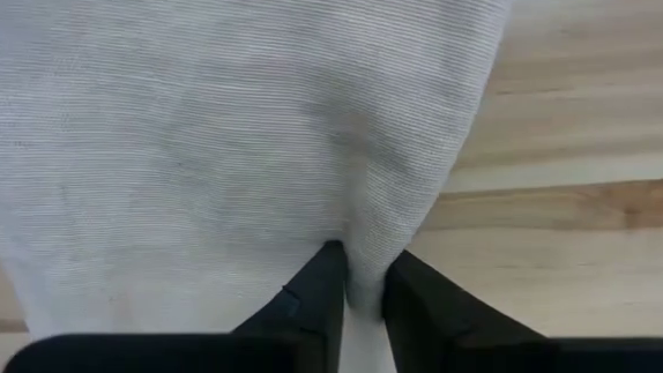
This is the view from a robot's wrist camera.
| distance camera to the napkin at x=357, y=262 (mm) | 98 |
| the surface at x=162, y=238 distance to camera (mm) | 105 |
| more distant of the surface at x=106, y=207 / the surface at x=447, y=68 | surface at x=106, y=207 |
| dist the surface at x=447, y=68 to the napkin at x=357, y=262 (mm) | 51 |
